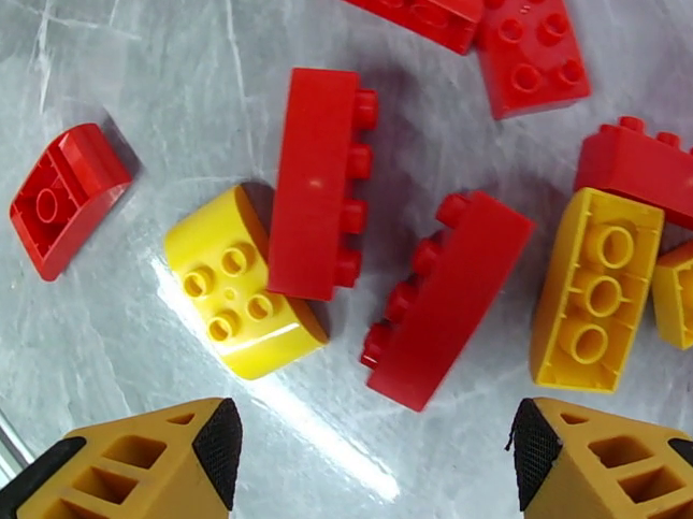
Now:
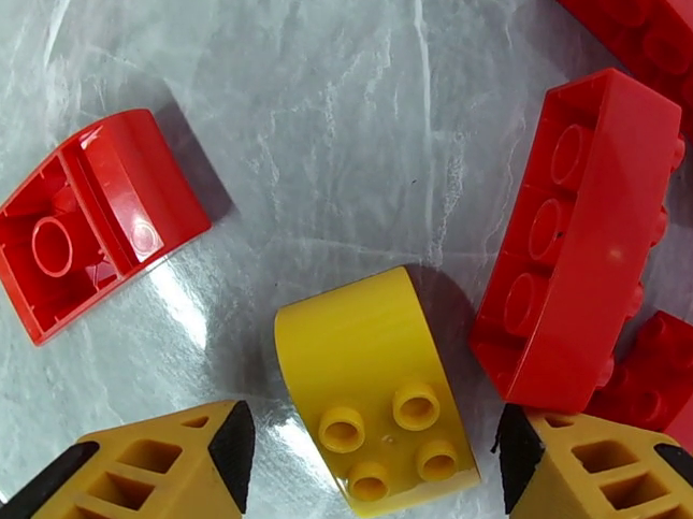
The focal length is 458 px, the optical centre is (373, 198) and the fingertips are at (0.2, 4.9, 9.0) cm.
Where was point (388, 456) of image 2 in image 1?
[225, 302]
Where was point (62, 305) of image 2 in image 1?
[52, 238]
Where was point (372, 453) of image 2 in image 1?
[215, 301]
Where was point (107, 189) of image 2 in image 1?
[74, 167]
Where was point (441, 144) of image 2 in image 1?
[251, 104]
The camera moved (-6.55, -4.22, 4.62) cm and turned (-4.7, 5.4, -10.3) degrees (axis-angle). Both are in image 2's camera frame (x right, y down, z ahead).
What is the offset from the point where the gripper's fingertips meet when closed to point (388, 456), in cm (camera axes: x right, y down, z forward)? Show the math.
Same point in image 1: (225, 302)
Lens distortion: too large to triangulate
Estimated depth ≈ 8.5 cm
Right of the camera ≈ 0.3 cm
Down from the camera ≈ 5.5 cm
Offset = (right, down, depth) − fingertips = (0.3, 5.5, 8.5) − (0.2, 4.9, 9.0) = (0.1, 0.6, -0.5) cm
If I closed now, would that point be between the fingertips? yes
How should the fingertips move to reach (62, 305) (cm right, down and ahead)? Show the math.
Same point in image 1: (52, 238)
Lens distortion: too large to triangulate
Estimated depth ≈ 8.4 cm
Right of the camera ≈ -7.3 cm
Down from the camera ≈ 2.5 cm
Offset = (right, down, depth) − fingertips = (-7.3, 2.5, 8.4) − (0.2, 4.9, 9.0) = (-7.5, -2.4, -0.6) cm
If I closed now, would that point be between the fingertips? no
